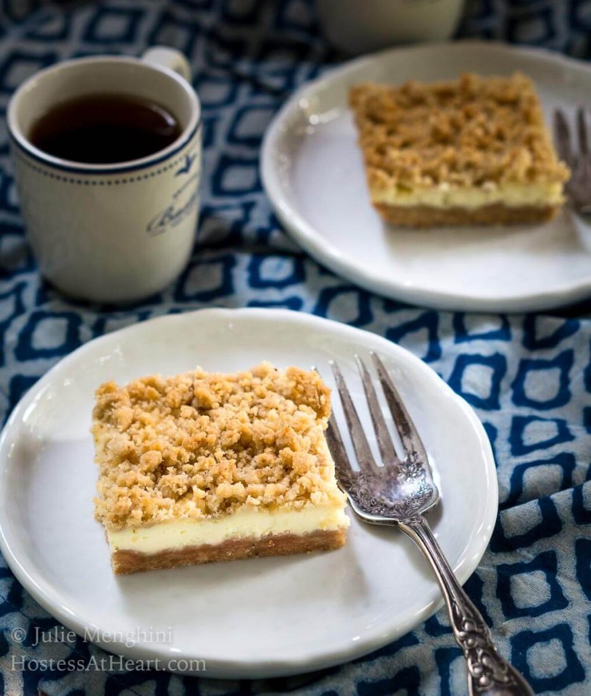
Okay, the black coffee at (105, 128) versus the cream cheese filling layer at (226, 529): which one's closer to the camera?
cream cheese filling layer
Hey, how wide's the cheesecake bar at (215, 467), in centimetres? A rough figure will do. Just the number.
7
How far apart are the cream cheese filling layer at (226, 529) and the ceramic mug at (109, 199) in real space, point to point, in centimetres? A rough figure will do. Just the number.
14
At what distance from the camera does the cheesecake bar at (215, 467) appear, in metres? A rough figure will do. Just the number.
0.42
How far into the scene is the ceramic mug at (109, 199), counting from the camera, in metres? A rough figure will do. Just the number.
0.48
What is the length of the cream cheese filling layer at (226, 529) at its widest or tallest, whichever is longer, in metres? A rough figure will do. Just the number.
0.07
